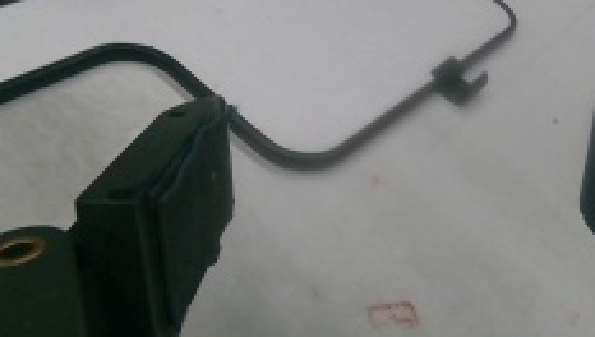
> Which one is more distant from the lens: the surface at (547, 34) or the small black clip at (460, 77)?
The surface at (547, 34).
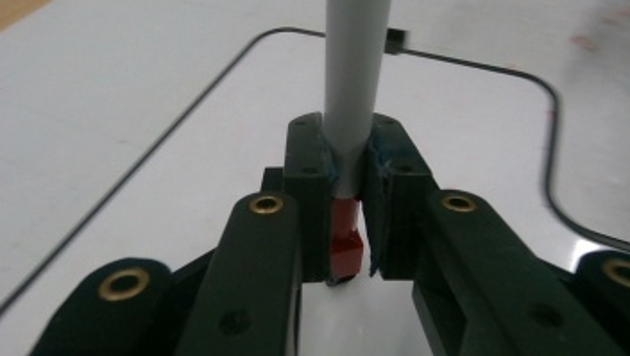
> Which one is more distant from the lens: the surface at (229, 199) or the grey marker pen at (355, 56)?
The surface at (229, 199).
